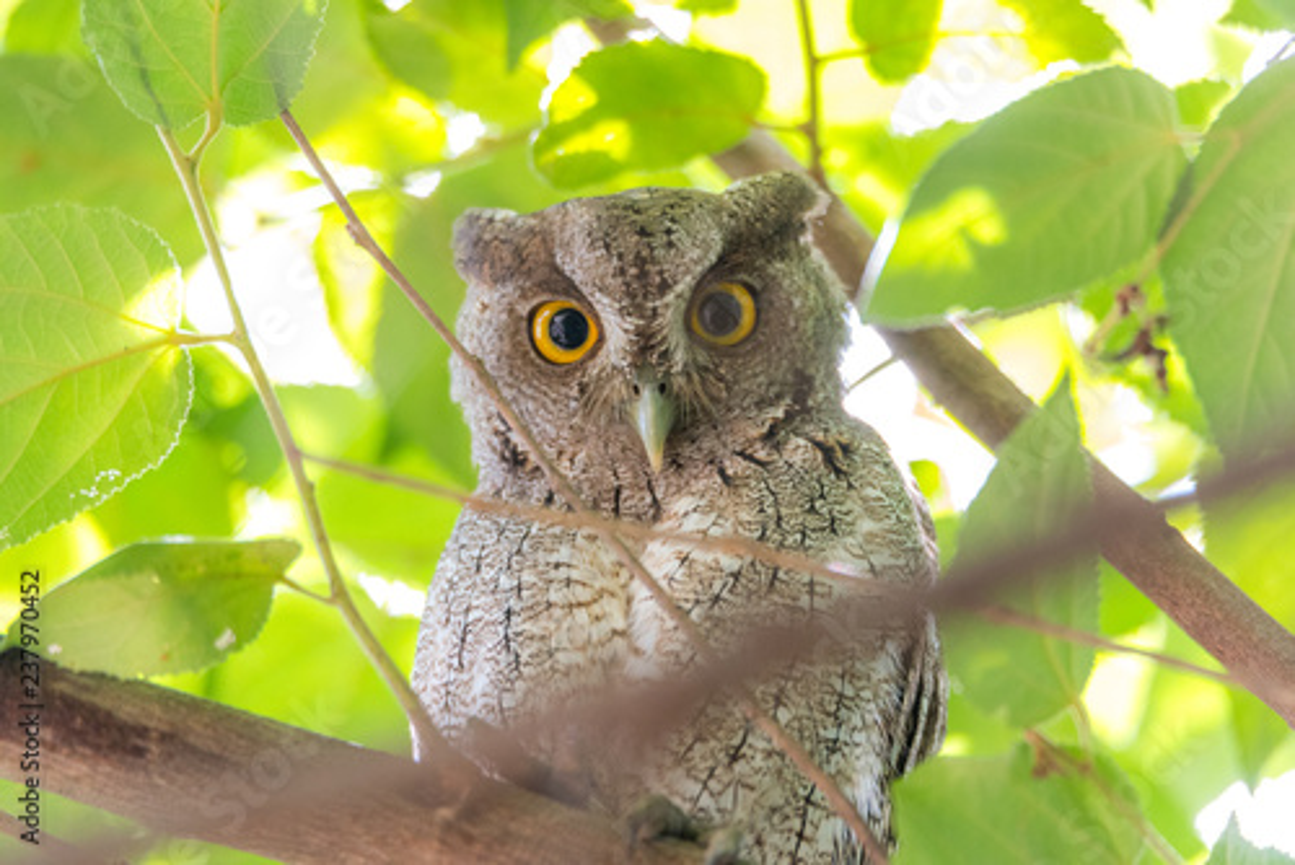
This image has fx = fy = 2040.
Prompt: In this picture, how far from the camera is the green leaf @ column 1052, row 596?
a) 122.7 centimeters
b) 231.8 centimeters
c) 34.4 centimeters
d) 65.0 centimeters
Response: c) 34.4 centimeters

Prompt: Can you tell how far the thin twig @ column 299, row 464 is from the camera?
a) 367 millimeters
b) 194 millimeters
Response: a) 367 millimeters

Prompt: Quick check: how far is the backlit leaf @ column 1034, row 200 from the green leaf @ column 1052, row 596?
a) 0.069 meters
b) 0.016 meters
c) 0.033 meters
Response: a) 0.069 meters

